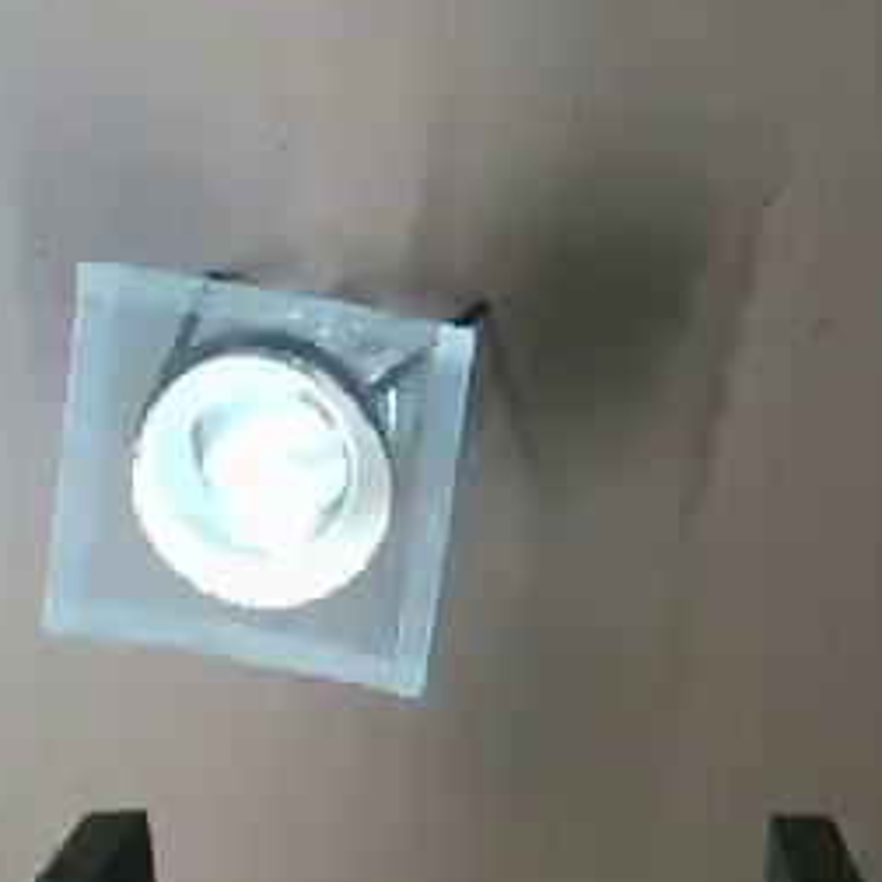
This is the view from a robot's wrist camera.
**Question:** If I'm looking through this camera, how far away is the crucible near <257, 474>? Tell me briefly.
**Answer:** The crucible near <257, 474> has a depth from the camera of 42.7 cm.

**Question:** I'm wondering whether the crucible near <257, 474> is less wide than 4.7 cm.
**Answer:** no

